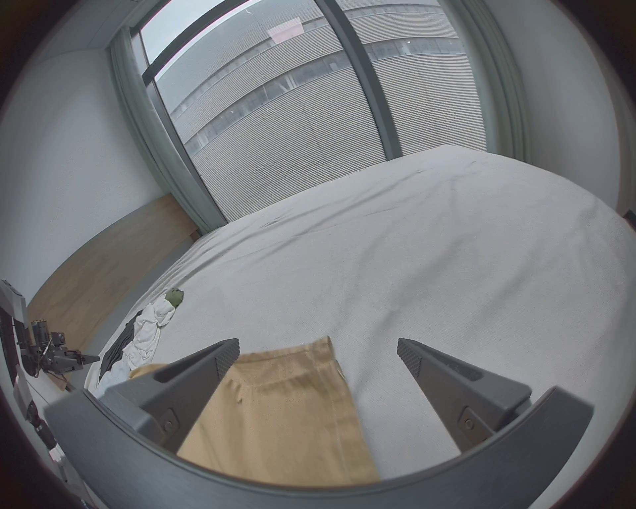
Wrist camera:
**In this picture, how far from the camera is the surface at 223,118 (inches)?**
35.6

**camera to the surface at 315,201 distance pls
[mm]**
688

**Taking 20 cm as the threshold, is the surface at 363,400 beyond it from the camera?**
No.

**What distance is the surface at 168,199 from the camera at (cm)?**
105.4

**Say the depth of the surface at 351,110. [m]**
0.859

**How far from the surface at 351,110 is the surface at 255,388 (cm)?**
130.1

